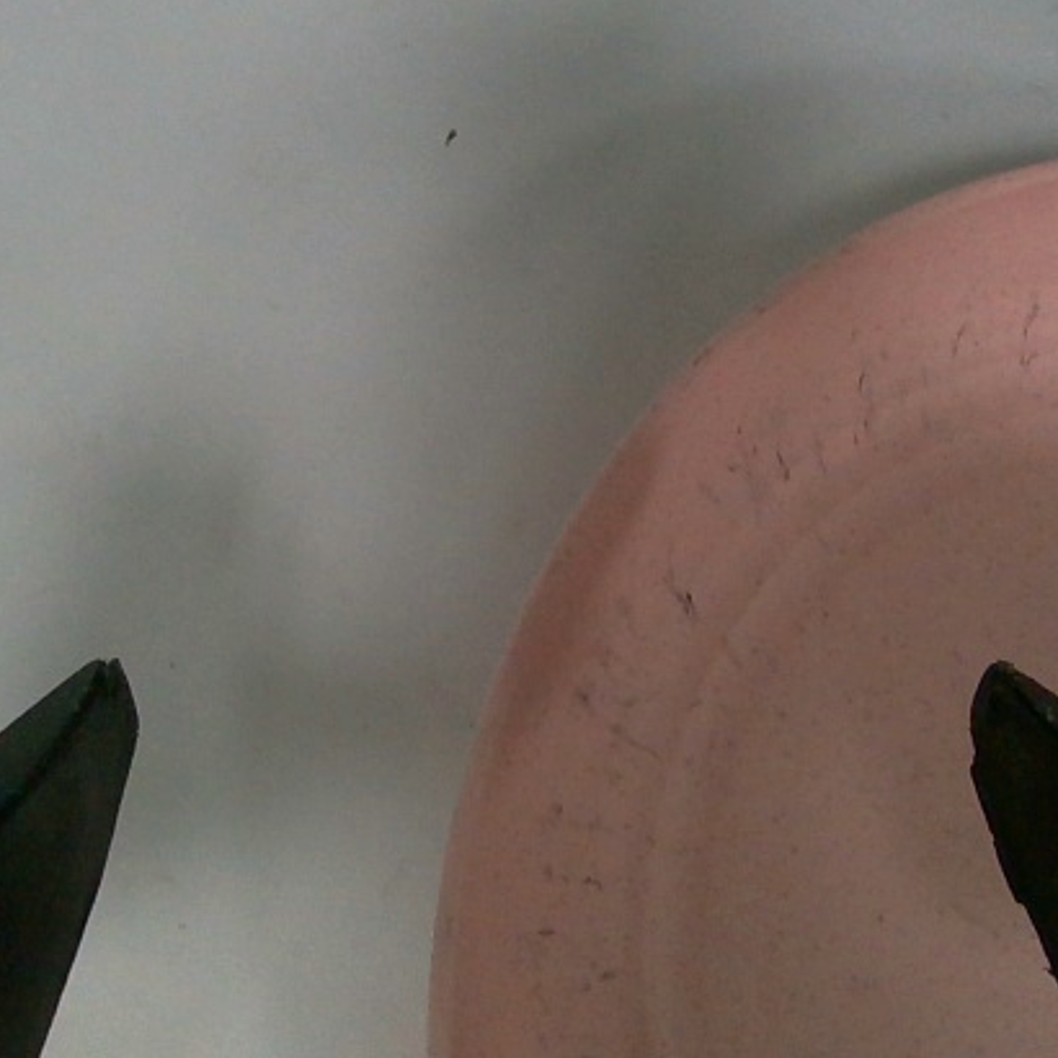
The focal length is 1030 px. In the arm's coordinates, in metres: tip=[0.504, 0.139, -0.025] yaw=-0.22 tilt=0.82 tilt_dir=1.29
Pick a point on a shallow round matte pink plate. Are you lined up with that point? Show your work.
Shallow round matte pink plate: at (974, 450)
Spot straight below the gripper: (487, 693)
Offset right in the image: about 0.076 m
Offset up in the image: about 0.039 m
Image right, in the arm's axes = (cos(yaw), sin(yaw)) = (cos(-0.22), sin(-0.22)) = (0.976, -0.218)
Image up, in the arm's axes = (-sin(yaw), cos(yaw)) = (0.218, 0.976)
Move = offset right * image right + offset up * image up = 0.076 * (0.976, -0.218) + 0.039 * (0.218, 0.976) = (0.083, 0.021) m
New position = tip + move = (0.504, 0.139) + (0.083, 0.021) = (0.587, 0.160) m
Length of the move = sqrt(0.083^2 + 0.021^2) = 0.086 m
Lined up (within 0.02 m)? 0.086 >= 0.02, so no
